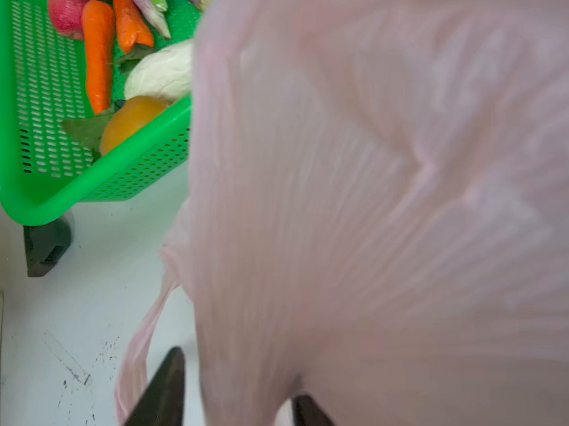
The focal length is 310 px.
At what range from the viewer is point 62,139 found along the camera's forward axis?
0.290m

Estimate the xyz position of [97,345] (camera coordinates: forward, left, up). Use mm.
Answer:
(289, 186, -123)

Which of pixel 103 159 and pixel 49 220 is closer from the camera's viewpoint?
pixel 103 159

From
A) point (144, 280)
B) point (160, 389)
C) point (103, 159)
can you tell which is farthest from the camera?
point (144, 280)

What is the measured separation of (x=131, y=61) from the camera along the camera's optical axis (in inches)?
11.12

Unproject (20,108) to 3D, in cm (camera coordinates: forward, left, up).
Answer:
(26.3, 26.3, 9.8)

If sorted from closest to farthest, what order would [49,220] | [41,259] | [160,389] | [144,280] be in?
[160,389] < [49,220] < [144,280] < [41,259]

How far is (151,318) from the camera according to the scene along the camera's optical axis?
26.4 cm

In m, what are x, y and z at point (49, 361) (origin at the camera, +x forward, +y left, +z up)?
(0.306, 0.253, -0.150)

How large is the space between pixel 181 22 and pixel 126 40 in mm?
61

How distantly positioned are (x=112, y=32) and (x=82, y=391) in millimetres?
366

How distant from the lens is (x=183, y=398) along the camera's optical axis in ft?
0.235

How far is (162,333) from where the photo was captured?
26.7 centimetres

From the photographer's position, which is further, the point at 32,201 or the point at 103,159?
the point at 32,201

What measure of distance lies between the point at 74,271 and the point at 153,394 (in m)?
0.316

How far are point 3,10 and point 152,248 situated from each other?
0.309 meters

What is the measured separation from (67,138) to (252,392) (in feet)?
1.069

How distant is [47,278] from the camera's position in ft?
1.074

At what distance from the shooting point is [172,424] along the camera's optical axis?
0.067m

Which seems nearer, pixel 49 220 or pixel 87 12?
pixel 49 220

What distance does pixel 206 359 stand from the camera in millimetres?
112

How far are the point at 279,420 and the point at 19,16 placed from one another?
1.498ft

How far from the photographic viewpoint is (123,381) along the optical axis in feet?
0.882
